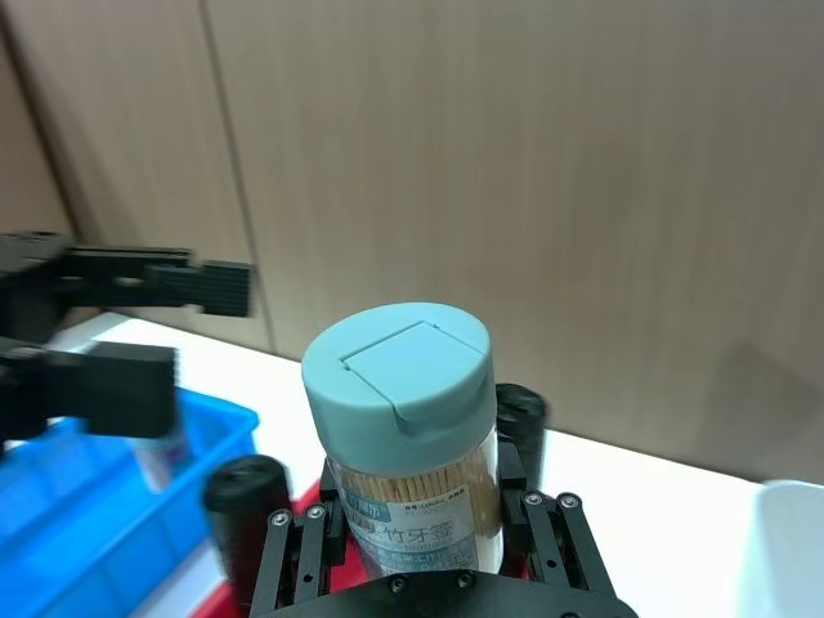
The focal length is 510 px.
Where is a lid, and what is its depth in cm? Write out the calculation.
Location: (399, 380)
Edge pixels: (309, 400), (493, 379)
Size in pixels = sqrt((493 - 309)**2 + (400 - 379)**2) = 185 px
Physical size ~ 4.1 cm
Distance from the camera = focal length * physical size / size in pixels = 510 * 4.1 / 185 = 11.3 cm
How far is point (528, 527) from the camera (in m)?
0.128
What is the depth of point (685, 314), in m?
0.426
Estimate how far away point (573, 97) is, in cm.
40.0
